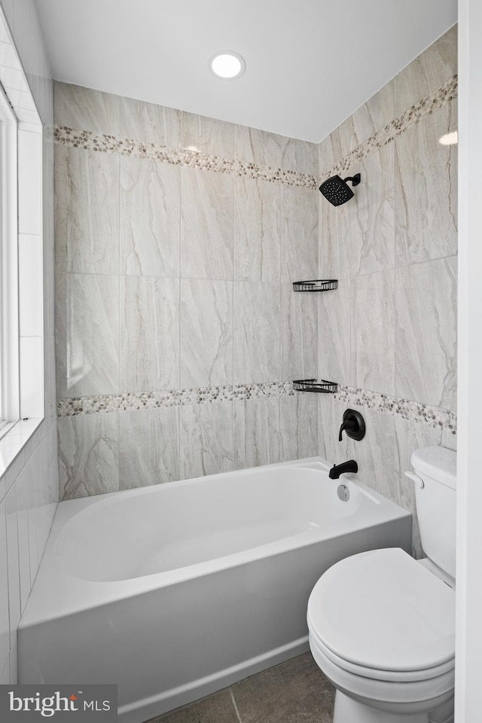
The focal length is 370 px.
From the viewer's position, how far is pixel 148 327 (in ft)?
6.43

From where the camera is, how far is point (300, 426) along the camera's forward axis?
2357mm

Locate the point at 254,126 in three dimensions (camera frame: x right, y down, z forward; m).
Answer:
(0.08, -1.38, 2.16)

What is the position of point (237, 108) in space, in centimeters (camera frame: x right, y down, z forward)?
(-2, -137, 198)

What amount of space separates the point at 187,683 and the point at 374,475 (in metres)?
1.22

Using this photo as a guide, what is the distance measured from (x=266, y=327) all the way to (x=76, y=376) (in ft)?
3.59

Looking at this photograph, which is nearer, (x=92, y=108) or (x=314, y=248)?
(x=92, y=108)

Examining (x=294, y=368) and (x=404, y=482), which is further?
(x=294, y=368)

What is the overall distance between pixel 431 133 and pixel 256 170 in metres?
0.96

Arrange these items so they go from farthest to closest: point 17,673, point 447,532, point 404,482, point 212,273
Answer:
point 212,273 > point 404,482 > point 447,532 > point 17,673

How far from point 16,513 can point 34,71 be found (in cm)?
154

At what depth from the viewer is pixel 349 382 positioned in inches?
82.7

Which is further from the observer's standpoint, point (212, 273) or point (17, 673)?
point (212, 273)

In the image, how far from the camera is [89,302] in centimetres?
185

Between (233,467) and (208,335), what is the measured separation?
798 mm

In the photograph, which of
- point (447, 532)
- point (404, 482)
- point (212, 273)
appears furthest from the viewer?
point (212, 273)

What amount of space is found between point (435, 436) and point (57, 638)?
1.57 meters

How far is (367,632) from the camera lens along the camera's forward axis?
106cm

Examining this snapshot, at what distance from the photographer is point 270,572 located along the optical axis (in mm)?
1419

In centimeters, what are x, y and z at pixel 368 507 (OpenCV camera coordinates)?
(62, 71, 178)

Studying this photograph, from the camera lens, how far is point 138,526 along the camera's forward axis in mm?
1890

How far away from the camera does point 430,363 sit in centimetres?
160

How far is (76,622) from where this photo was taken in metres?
1.15
